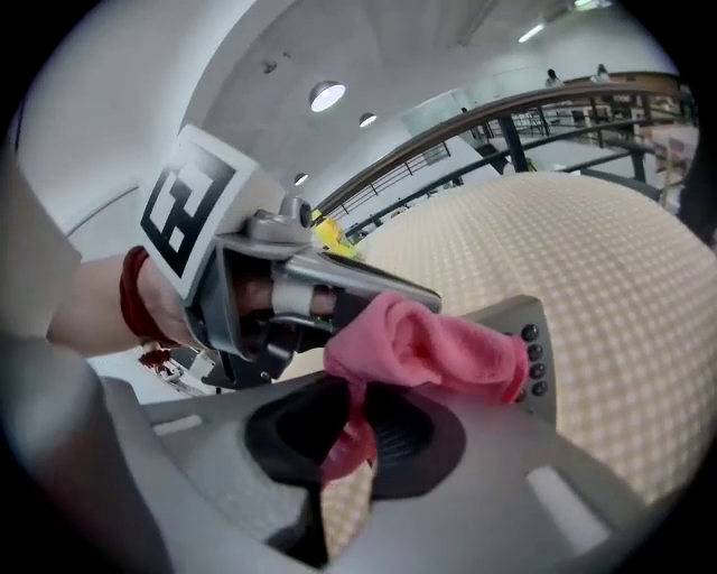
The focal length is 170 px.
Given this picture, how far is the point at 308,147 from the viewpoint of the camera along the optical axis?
4.868 meters

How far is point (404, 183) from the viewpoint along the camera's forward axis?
6039mm

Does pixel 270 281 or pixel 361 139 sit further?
pixel 361 139

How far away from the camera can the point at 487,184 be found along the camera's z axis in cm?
43.9

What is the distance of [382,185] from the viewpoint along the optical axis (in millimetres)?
6665

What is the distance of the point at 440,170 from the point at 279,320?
7.156 metres

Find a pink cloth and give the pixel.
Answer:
[431,343]

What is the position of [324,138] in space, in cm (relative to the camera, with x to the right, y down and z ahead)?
(-125.7, -510.5, 481.5)

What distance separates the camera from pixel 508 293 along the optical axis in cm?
19.9

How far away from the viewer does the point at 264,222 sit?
97 mm

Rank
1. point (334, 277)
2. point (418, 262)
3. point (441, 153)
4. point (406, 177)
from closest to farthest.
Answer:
point (334, 277), point (418, 262), point (441, 153), point (406, 177)

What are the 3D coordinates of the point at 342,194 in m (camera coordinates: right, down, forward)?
(-0.103, -0.516, 0.913)

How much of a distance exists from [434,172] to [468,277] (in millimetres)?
6997

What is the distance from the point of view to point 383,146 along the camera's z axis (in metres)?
5.591

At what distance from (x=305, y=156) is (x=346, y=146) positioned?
169.4 cm

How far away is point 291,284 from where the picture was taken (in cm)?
10.1

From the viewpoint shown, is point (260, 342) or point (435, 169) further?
point (435, 169)

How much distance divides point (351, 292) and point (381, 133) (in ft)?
25.422
